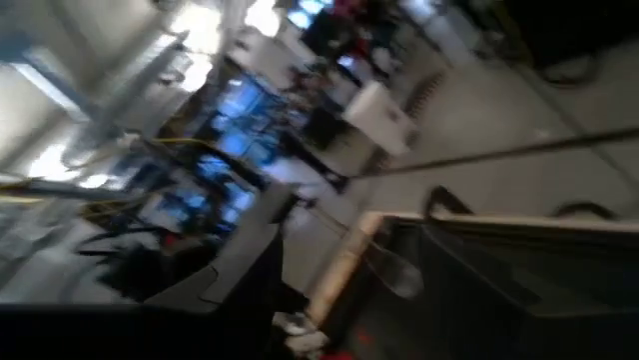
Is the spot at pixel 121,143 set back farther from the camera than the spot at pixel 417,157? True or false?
true

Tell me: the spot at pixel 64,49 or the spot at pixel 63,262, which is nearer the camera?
Looking at the spot at pixel 64,49 and the spot at pixel 63,262, what sits nearer the lens is the spot at pixel 64,49.

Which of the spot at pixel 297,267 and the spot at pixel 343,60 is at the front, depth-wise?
Between the spot at pixel 297,267 and the spot at pixel 343,60, the lens is nearest to the spot at pixel 297,267.

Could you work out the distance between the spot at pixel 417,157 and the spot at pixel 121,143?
In the real scene, the spot at pixel 417,157 and the spot at pixel 121,143 are separated by 363 cm, point to point.

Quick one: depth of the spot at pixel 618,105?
From where the picture was taken, the spot at pixel 618,105 is about 158 cm away.

